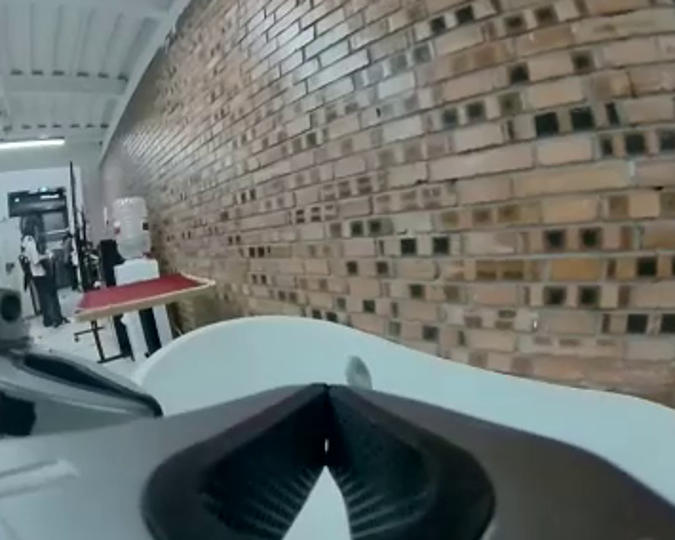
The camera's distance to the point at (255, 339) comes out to 88.9 centimeters.
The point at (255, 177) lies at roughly 107.9 centimeters from the camera.
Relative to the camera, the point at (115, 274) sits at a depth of 181.1 centimeters.
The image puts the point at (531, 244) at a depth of 54.8 centimeters.
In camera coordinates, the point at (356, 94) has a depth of 72.1 centimeters.
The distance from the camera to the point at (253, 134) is 103.6 centimeters.
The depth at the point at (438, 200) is 65.8 centimeters.
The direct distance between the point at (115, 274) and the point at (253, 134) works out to 163.3 centimeters.
